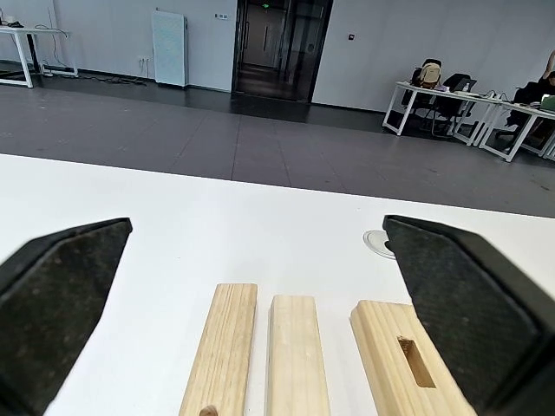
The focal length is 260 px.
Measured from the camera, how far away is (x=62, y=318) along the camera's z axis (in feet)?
0.202

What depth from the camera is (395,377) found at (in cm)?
18.3

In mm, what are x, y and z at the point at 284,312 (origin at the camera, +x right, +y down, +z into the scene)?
(8, 80, 225)

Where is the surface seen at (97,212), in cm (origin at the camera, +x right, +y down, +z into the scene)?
(-22.7, -0.8, 34.0)

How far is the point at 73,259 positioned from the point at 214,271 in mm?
220

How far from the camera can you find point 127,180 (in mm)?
426

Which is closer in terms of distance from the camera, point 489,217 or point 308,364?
point 308,364

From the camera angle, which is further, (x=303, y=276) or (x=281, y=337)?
(x=303, y=276)

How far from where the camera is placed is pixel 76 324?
0.067 metres

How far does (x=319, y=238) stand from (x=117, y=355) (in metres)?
0.257

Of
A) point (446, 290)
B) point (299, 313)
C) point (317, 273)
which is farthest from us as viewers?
point (317, 273)

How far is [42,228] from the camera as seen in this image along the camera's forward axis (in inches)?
11.82

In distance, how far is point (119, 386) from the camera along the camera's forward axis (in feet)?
0.569

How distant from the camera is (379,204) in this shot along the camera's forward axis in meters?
0.479

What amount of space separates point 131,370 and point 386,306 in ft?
0.686

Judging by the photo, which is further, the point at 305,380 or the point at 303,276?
the point at 303,276

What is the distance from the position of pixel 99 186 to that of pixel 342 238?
14.50 inches

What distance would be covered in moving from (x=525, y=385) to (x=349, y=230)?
35.7cm

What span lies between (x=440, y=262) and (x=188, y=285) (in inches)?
9.26

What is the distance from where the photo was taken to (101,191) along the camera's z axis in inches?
15.31

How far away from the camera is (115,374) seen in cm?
17.9

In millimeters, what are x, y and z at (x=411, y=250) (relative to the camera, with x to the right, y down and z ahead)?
(41, 9, 79)

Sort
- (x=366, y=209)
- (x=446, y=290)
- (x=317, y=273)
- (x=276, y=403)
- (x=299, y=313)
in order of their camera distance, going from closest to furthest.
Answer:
1. (x=446, y=290)
2. (x=276, y=403)
3. (x=299, y=313)
4. (x=317, y=273)
5. (x=366, y=209)
